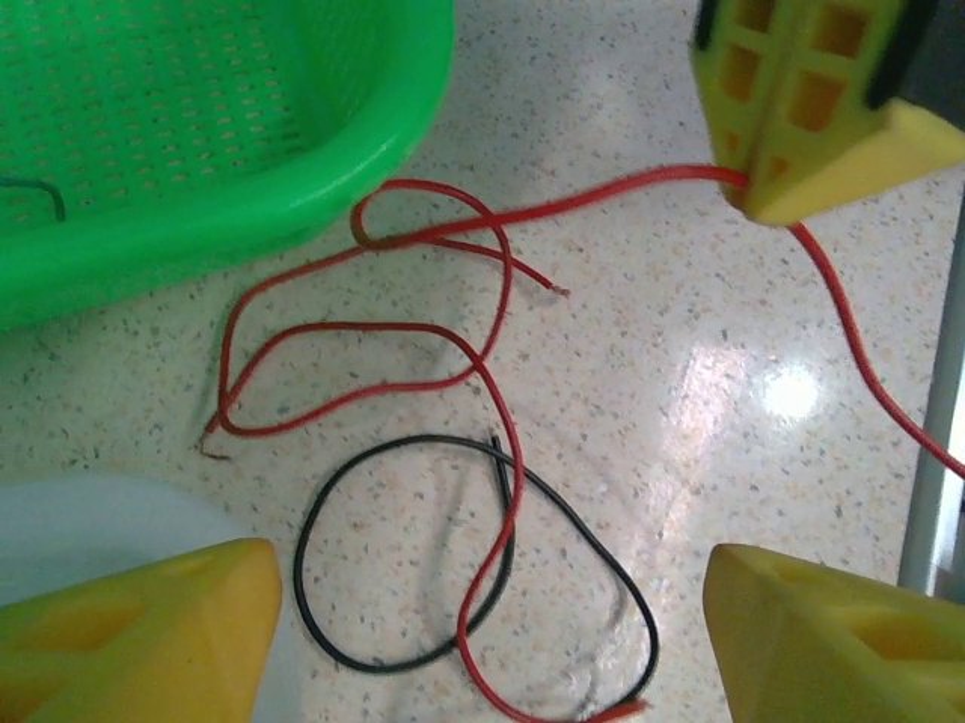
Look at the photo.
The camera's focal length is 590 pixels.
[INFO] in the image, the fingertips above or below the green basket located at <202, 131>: below
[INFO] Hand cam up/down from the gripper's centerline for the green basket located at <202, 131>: up
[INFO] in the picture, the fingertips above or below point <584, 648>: above
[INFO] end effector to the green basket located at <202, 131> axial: 18.6 centimeters
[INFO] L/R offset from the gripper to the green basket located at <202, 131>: 11.9 centimeters left
